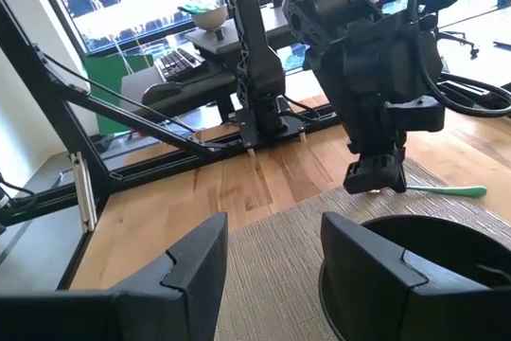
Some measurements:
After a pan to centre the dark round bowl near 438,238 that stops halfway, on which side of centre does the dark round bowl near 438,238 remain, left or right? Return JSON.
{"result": "right"}
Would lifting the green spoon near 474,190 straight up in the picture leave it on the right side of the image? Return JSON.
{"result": "yes"}
